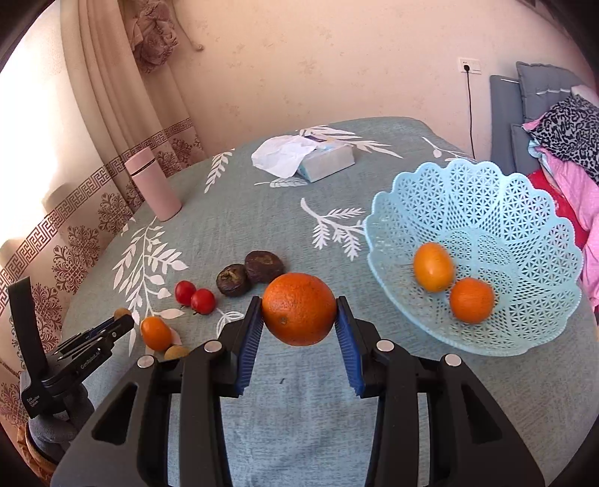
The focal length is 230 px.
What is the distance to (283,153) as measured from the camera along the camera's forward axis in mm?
361

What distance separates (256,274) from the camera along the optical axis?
22.5cm

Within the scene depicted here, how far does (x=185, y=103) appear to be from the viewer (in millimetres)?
899

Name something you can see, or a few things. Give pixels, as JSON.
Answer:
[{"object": "blue basket", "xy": [524, 209]}]

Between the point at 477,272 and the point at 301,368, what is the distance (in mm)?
180

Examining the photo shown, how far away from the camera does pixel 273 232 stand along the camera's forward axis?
11.82 inches

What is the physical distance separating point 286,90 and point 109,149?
31.28 inches

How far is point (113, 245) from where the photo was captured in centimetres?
41.1

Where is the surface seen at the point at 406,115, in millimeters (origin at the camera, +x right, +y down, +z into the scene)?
(560, -664, 945)

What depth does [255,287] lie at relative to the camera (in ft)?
0.792

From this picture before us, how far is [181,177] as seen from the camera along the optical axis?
56.6cm

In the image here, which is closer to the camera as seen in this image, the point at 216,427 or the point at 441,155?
the point at 216,427

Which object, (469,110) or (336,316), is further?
(469,110)

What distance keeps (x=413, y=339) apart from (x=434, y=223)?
0.130 meters

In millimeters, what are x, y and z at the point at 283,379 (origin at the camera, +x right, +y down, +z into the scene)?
(-10, 105, 161)

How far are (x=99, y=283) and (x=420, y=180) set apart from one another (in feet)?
1.776

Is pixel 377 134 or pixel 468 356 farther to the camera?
pixel 377 134

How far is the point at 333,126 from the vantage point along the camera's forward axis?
19.59 inches
